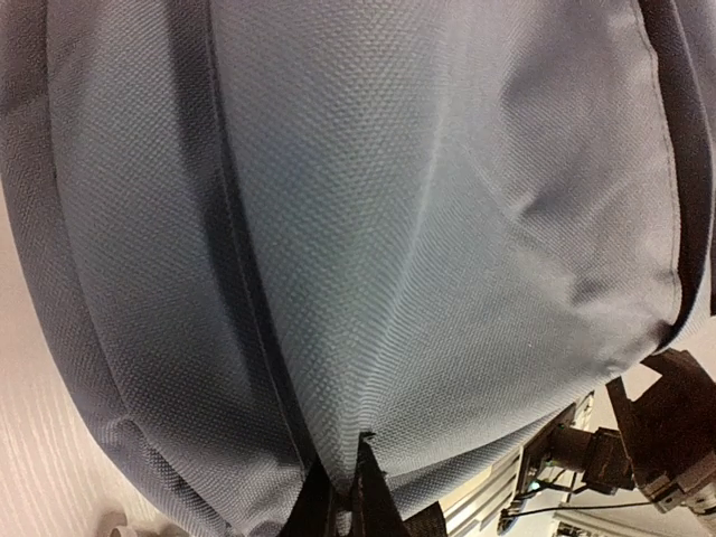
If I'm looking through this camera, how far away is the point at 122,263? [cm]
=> The camera is 7.5 cm from the point at 122,263.
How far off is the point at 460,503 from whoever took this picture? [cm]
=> Roughly 31.7 cm.
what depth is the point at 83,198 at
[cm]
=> About 7.1 cm.
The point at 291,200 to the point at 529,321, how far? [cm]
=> About 10.7 cm apart.
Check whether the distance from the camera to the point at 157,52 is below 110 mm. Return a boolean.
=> true
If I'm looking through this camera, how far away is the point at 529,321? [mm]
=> That's 132 mm.
